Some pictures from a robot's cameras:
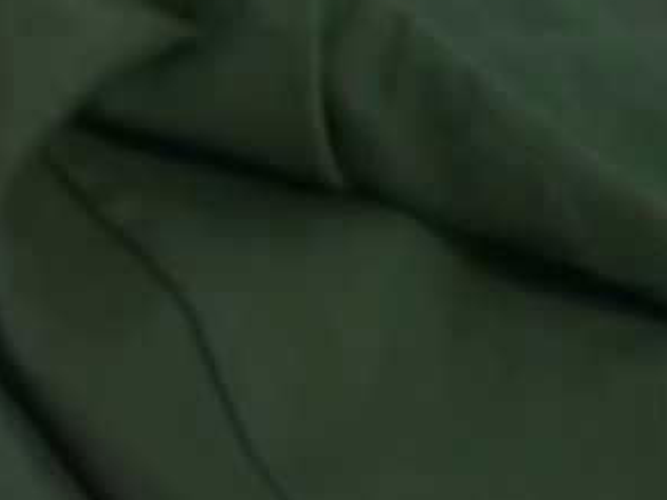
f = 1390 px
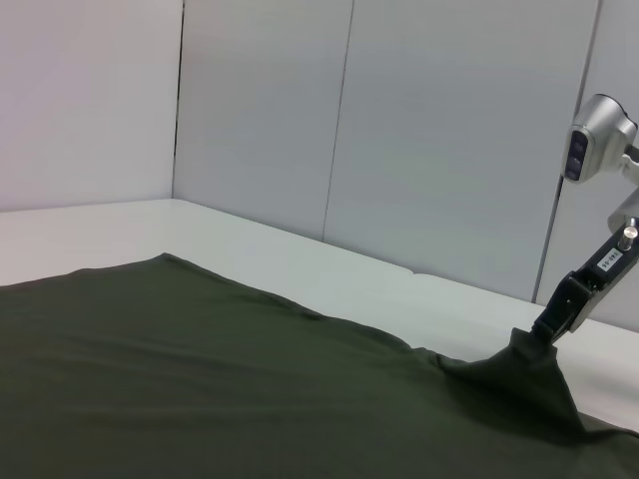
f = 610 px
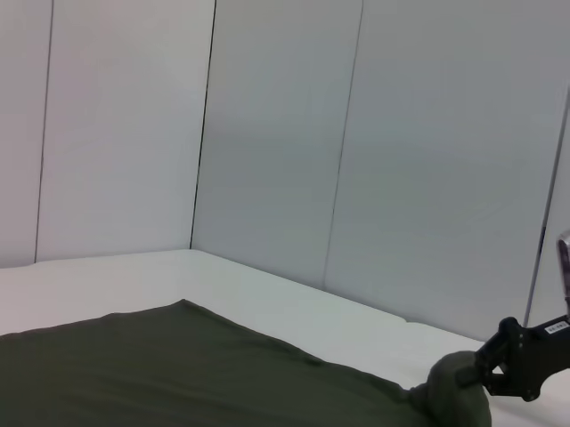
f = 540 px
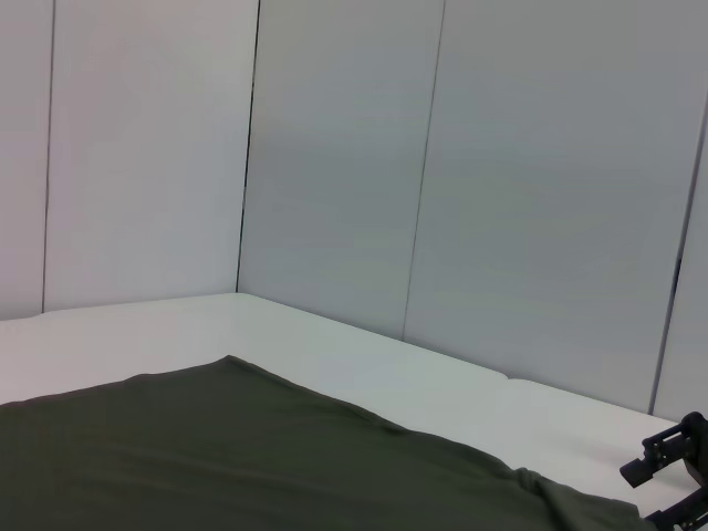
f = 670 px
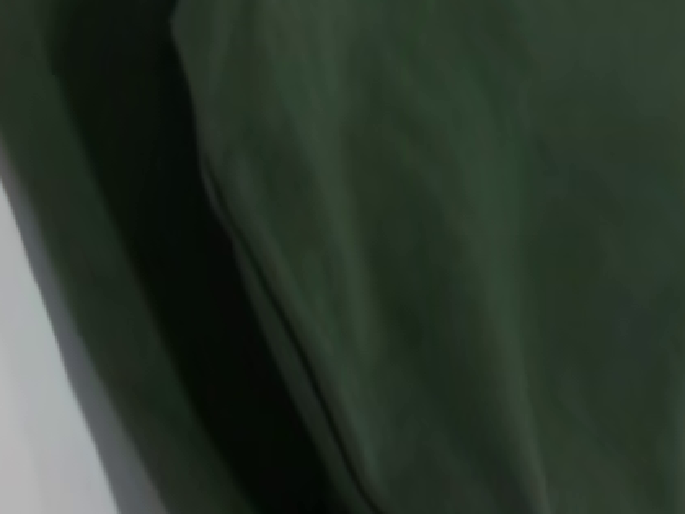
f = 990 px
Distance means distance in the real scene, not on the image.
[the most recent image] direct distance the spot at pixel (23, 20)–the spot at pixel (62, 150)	0.027 meters
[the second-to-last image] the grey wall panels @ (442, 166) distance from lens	0.998 meters
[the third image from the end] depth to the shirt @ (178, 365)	0.634 meters
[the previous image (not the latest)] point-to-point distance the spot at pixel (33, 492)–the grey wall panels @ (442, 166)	0.698 meters
